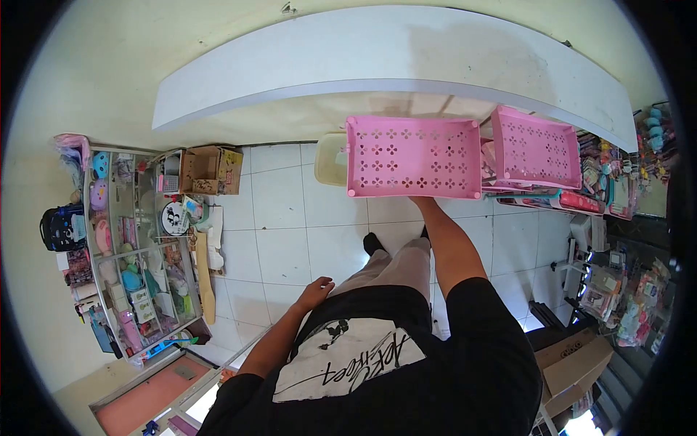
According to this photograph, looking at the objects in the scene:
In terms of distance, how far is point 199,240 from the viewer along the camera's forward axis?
1.49m

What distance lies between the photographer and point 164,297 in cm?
124.0

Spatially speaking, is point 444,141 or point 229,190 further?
point 229,190

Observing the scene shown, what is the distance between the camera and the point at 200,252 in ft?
4.84

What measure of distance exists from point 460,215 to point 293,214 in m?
1.05

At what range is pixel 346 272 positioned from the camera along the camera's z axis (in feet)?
4.47

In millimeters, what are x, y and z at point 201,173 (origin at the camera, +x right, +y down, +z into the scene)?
(-1157, -319, 1535)

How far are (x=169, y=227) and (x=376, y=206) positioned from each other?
1561mm

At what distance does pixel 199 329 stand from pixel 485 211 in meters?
2.58

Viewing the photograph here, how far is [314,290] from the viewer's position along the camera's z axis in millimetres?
604

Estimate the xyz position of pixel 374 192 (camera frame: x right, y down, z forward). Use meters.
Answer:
(0.072, -0.047, 0.507)

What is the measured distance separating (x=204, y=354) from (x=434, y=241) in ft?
7.96

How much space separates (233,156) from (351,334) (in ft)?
4.59

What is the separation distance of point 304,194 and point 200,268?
106.5 cm

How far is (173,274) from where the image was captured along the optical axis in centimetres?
137.5

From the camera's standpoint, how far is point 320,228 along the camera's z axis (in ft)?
4.58

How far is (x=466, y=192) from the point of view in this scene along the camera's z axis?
47.0 cm

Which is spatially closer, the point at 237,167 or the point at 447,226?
the point at 447,226

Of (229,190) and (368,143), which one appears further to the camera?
(229,190)

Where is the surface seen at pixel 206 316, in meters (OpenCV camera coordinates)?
(-1.233, 0.924, 1.577)

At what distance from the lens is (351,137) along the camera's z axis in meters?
0.50
